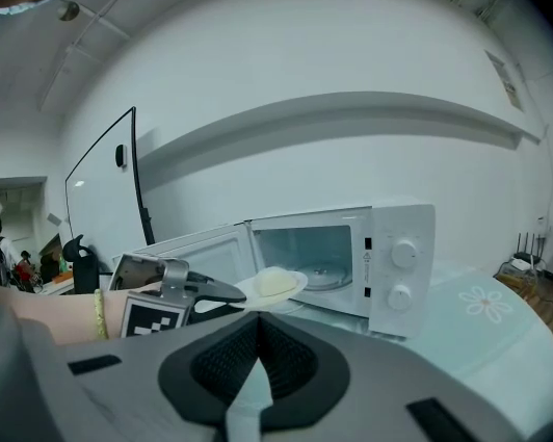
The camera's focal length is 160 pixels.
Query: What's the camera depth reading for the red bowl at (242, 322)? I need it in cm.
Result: I don't see a red bowl.
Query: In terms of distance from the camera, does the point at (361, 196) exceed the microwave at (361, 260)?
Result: Yep
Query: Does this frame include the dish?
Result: Yep
